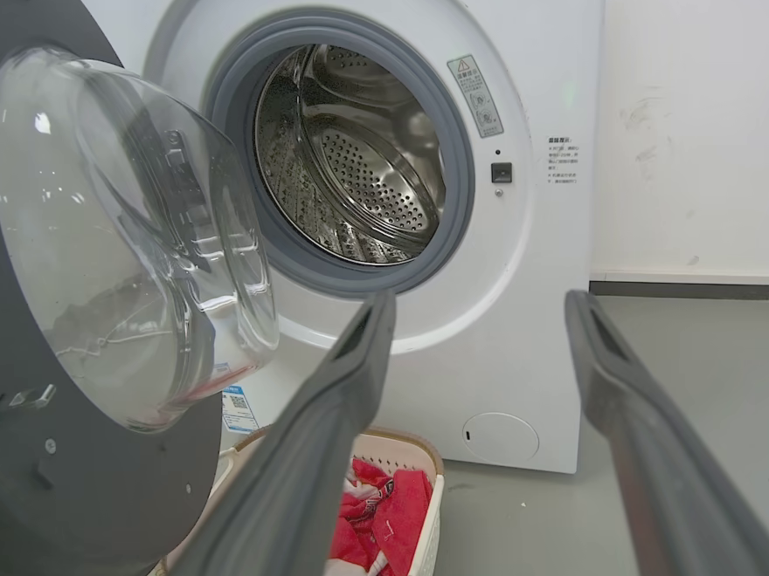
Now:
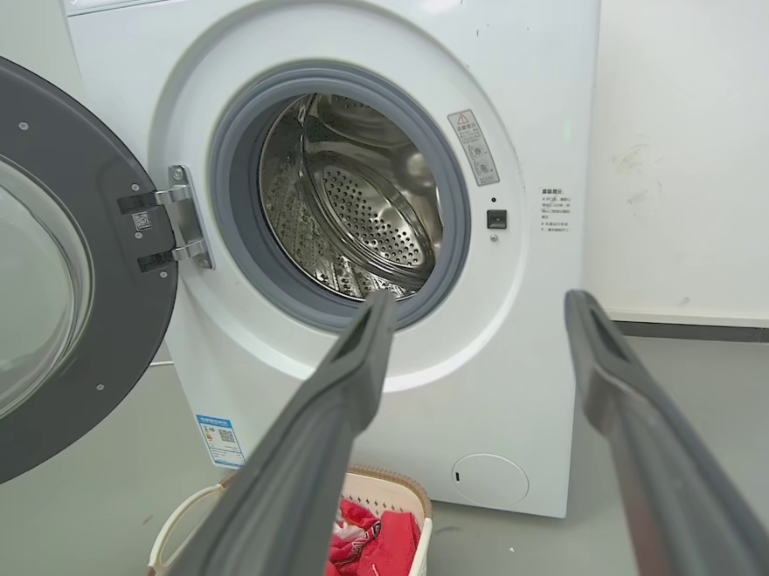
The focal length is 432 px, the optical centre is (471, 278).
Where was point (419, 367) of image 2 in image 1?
[423, 330]
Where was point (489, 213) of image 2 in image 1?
[493, 166]
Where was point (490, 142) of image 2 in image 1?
[493, 90]
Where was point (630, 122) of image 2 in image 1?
[639, 74]
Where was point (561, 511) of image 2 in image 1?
[571, 467]
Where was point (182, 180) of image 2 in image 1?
[178, 144]
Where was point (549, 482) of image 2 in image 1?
[559, 439]
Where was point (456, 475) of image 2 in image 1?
[467, 433]
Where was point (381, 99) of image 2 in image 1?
[377, 47]
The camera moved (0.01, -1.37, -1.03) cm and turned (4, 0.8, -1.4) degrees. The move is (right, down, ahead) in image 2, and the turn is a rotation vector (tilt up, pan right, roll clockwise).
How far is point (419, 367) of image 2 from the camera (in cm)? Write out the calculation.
Same point in image 1: (423, 330)
Lens distortion: small
Corrected for the turn = (423, 330) rotated by (-4, -0.8, 1.4) degrees = (415, 360)
Shift in y = 360 - 367 = -7 px, too small to triangulate
Depth ≈ 59.1 cm
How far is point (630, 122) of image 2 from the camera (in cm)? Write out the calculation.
Same point in image 1: (639, 74)
Lens distortion: small
Corrected for the turn = (639, 74) rotated by (-4, -0.8, 1.4) degrees = (632, 115)
Shift in y = 115 - 122 = -7 px, too small to triangulate
Depth ≈ 94.7 cm
